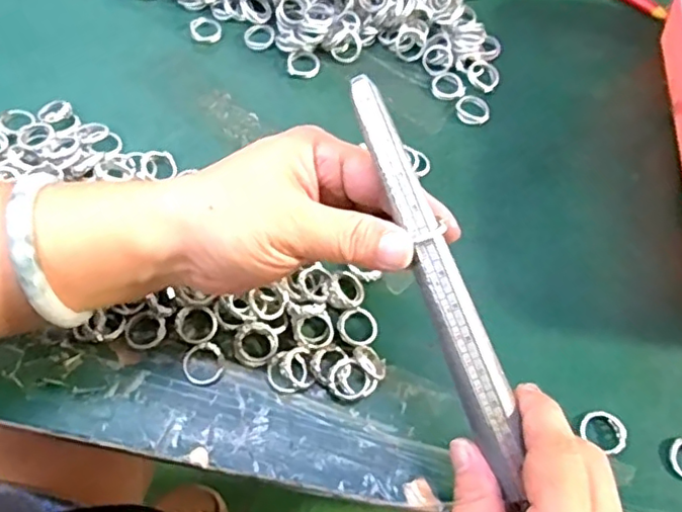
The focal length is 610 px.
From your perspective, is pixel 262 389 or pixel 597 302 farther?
pixel 597 302

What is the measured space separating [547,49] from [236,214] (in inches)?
12.70

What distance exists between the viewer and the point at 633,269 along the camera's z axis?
1.213 ft

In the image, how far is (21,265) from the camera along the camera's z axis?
0.787 ft

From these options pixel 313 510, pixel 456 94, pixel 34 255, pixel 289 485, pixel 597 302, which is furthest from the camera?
pixel 313 510

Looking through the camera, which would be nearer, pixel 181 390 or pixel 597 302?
pixel 181 390

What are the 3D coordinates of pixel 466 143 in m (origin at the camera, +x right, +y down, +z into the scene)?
(0.084, -0.076, 0.408)

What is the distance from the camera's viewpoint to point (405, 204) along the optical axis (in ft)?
0.82

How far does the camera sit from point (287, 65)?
0.42 metres

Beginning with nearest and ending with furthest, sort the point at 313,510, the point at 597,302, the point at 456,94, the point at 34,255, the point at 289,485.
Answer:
the point at 34,255
the point at 289,485
the point at 597,302
the point at 456,94
the point at 313,510

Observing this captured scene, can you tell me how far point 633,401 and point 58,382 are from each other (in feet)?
1.00

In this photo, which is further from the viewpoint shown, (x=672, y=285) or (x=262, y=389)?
(x=672, y=285)

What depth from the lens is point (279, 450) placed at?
0.31 metres

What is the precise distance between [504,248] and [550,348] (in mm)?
67

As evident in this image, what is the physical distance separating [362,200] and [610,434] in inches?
7.31

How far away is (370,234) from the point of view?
0.801 ft

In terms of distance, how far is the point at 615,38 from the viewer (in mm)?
458

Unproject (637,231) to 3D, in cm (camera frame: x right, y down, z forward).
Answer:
(18.7, -1.6, 38.3)

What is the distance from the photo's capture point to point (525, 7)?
0.48 meters

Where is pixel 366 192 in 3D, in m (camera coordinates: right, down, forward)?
(0.011, -0.027, 0.260)

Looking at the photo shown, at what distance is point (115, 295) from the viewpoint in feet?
0.88

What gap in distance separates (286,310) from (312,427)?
0.06 m

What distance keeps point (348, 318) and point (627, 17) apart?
1.098ft
